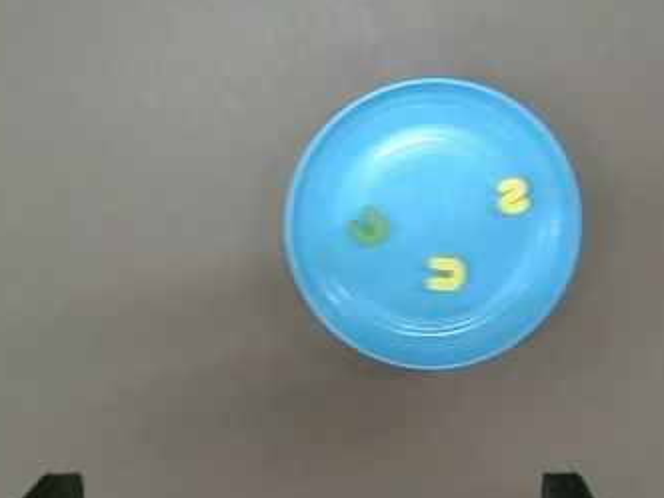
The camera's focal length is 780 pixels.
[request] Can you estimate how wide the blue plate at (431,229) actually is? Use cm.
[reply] 19.8
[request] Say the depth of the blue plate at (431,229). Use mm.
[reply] 540
